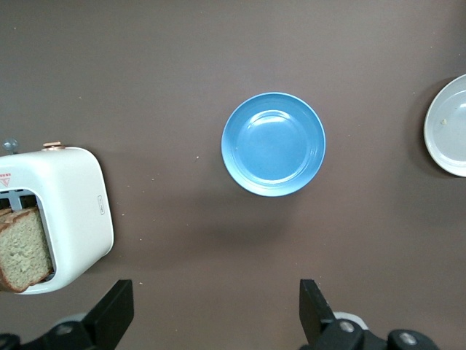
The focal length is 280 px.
**Question:** Compute the distance along the gripper's forward axis from the finger tips to the blue plate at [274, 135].
a) 0.824m b) 0.574m c) 0.400m
**Answer:** c

**Question:** In order to align with the toaster, should the arm translate left or right?
a) left b) right
**Answer:** a

**Question:** what's the forward distance to the bread slice at [25, 254] from the fingertips along the gripper's axis
a) 0.480m b) 0.235m
**Answer:** b

**Question:** how much further does the gripper need to advance to be level with the toaster
a) 0.277m b) 0.438m c) 0.693m d) 1.096m
**Answer:** a

**Question:** Is the bread slice at [25, 254] left or right of the gripper, and by how much?
a) 0.295m to the left b) 0.295m to the right
**Answer:** a

